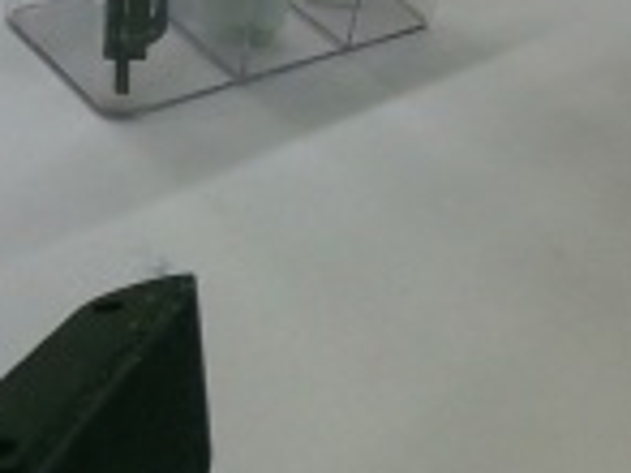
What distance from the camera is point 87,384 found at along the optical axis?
7.9 cm

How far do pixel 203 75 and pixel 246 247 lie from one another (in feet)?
0.20

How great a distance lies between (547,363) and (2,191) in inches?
5.34

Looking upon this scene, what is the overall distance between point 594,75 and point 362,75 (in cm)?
8.9

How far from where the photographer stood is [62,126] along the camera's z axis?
0.26 m

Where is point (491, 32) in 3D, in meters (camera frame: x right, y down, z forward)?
(0.064, -0.074, 0.334)

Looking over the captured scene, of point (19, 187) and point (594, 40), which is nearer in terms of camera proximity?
point (19, 187)

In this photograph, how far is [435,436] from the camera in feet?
0.65

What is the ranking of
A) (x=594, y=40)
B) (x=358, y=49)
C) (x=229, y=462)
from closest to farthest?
(x=229, y=462) < (x=358, y=49) < (x=594, y=40)

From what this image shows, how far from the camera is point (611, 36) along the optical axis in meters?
0.35

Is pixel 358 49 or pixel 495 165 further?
pixel 358 49

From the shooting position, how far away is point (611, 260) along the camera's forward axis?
0.825 ft

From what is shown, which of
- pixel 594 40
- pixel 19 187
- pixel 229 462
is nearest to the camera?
pixel 229 462

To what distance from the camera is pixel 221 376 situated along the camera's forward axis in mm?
203

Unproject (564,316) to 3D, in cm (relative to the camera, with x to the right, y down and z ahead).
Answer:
(6.4, 2.0, 23.2)

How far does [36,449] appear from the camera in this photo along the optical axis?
0.232 feet

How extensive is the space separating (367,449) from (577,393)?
2.16 inches

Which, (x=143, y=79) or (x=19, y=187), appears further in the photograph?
(x=143, y=79)

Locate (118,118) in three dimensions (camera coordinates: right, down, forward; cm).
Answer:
(-5.1, -3.1, 26.2)

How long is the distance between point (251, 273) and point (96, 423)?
0.494ft

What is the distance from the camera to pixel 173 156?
0.831 ft

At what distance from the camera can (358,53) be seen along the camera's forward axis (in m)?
0.31

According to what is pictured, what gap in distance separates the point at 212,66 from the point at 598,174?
0.392 ft
